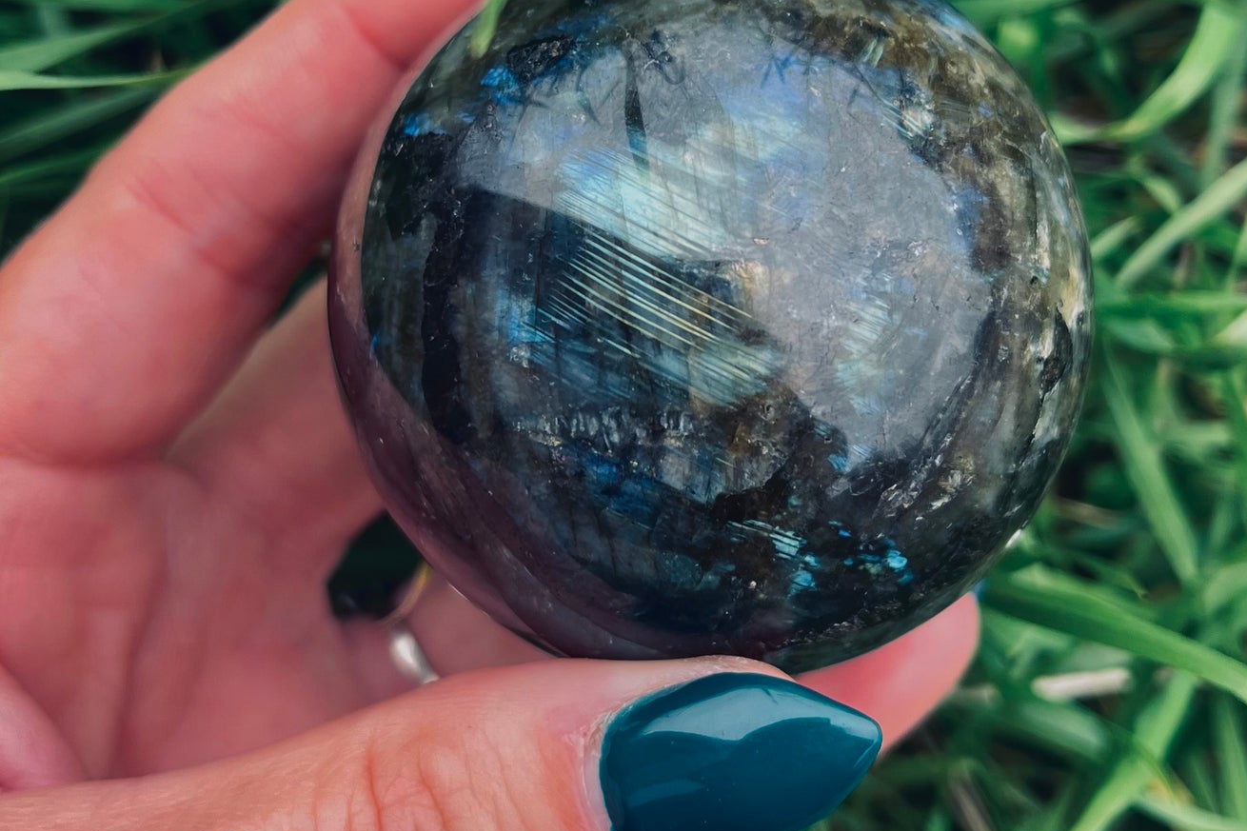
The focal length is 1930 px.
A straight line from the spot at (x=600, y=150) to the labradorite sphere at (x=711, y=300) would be 1.6 centimeters long.
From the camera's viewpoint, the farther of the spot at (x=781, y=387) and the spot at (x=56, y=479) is the spot at (x=56, y=479).
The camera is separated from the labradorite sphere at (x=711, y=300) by 15.5 centimeters.
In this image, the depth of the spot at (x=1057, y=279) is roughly 16.7 centimeters.
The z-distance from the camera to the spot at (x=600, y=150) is 15.9 centimeters.
